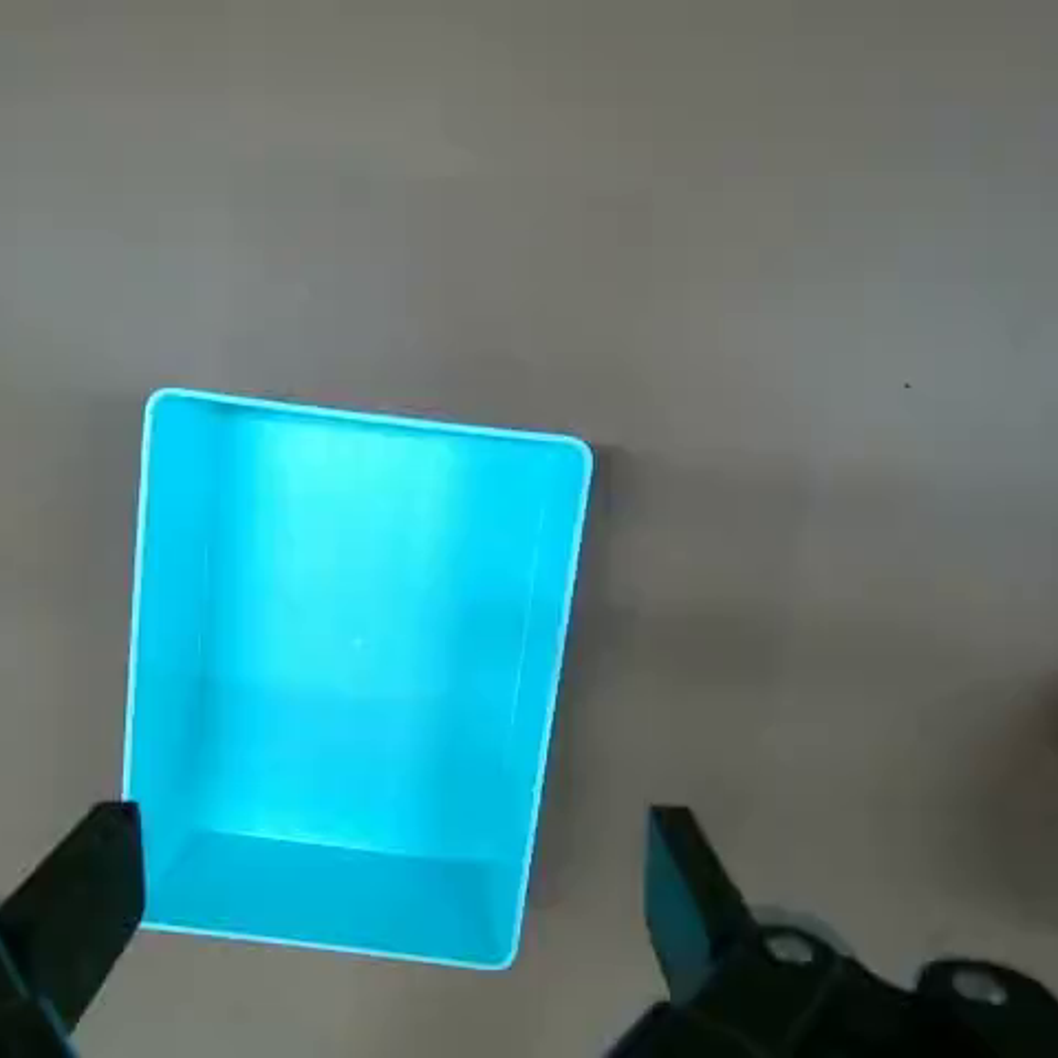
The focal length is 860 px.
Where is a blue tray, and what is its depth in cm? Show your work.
Location: (349, 605)
Edges: (307, 945), (371, 415)
Size in the image = sqrt((371 - 307)**2 + (945 - 415)**2) = 534 px
True size ~ 32.8 cm
Depth = focal length * true size / size in the image = 860 * 32.8 / 534 = 52.8 cm
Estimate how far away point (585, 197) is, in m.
0.53
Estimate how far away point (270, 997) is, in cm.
62.6
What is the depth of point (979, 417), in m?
0.55
